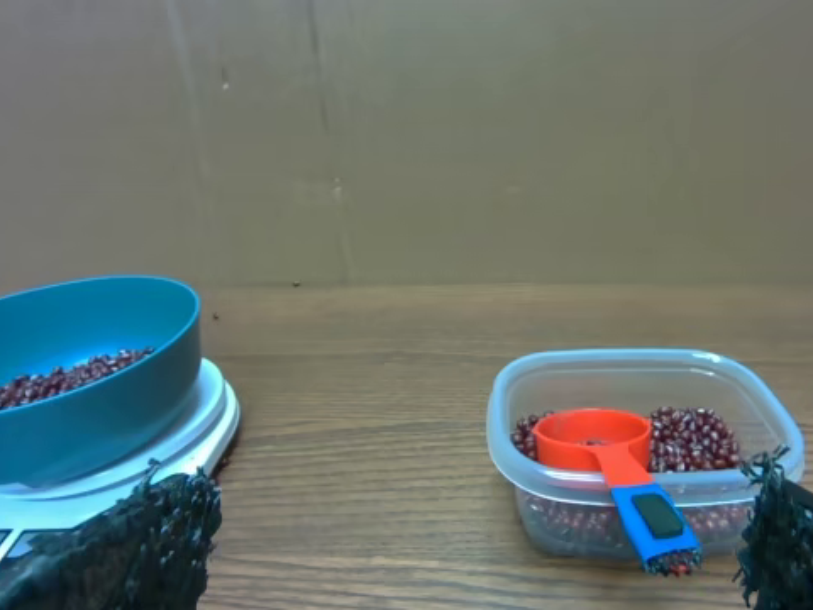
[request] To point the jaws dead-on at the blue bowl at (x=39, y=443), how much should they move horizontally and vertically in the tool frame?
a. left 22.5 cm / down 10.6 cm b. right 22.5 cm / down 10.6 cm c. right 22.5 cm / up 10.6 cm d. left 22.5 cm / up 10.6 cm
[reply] a
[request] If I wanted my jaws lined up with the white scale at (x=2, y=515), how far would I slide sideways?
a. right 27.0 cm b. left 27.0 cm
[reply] b
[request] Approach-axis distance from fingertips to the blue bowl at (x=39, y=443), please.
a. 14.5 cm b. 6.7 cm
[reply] a
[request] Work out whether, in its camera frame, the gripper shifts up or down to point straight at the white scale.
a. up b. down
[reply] b
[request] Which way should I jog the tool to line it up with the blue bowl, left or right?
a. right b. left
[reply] b
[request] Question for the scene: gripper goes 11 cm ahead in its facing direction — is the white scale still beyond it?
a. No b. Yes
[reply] b
